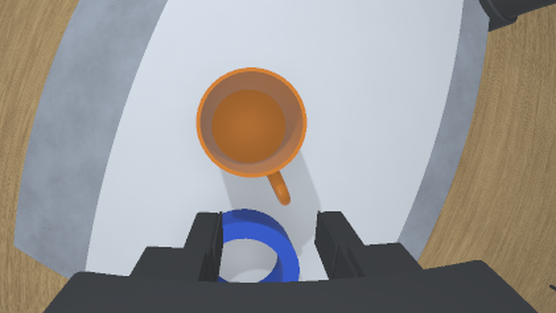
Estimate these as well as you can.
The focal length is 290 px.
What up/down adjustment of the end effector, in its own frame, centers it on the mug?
2.5 centimetres up
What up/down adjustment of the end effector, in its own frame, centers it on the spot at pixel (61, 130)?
2.9 centimetres up
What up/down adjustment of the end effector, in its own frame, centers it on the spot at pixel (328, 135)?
1.6 centimetres up
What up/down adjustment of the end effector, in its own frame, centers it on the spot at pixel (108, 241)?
10.2 centimetres down
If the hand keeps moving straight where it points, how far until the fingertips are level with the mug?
17.2 centimetres
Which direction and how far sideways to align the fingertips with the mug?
0.6 centimetres left
